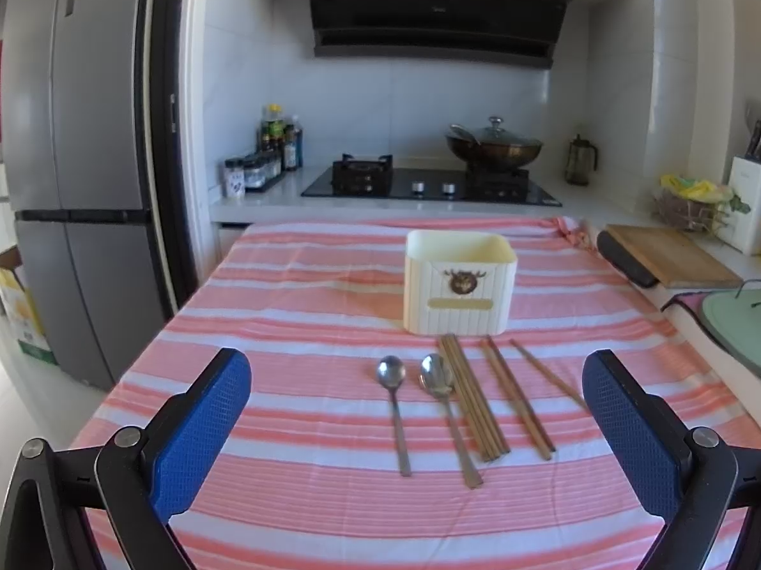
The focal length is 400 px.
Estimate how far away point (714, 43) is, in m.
0.815
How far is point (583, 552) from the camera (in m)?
0.242
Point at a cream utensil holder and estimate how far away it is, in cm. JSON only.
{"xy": [459, 276], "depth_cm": 54.3}
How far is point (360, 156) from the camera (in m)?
1.507
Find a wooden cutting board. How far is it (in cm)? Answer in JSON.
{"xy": [665, 251], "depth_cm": 73.4}
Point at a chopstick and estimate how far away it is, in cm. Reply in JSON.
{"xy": [565, 386], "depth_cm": 46.7}
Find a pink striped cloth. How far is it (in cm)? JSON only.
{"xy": [303, 502], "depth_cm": 29.9}
